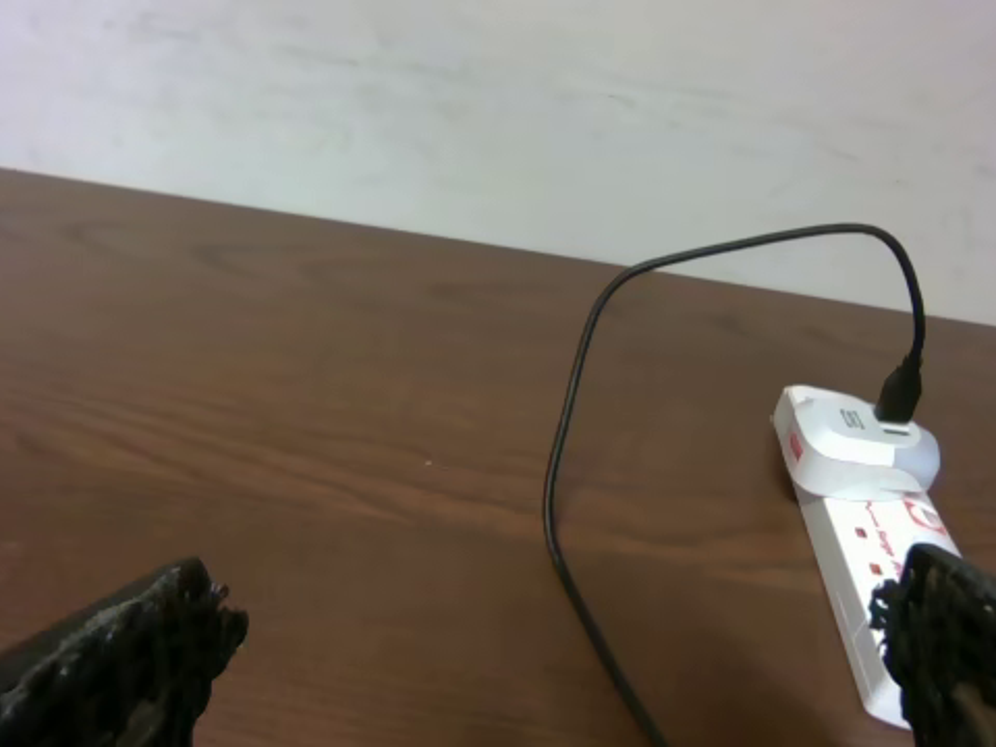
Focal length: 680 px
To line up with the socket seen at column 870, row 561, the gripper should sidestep right.
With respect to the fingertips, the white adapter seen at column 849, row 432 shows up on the right side of the frame.
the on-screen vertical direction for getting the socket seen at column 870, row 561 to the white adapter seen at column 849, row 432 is up
